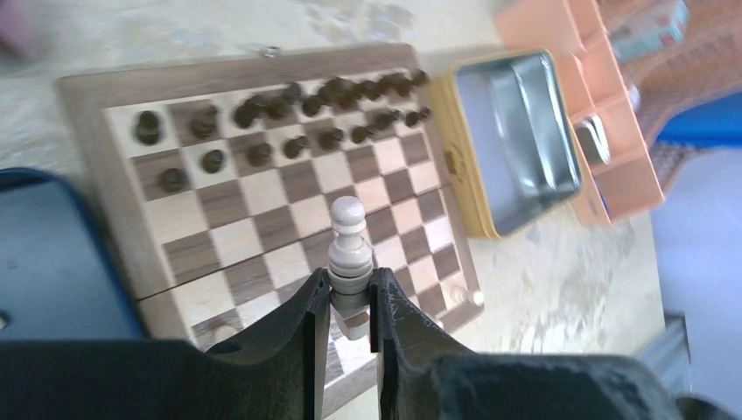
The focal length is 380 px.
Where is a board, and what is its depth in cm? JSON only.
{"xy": [222, 241], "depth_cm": 26.5}
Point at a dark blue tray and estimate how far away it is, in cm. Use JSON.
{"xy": [63, 295], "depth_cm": 23.5}
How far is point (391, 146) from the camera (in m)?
0.35
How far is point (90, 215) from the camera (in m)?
0.22
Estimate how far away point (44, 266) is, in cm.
23.1
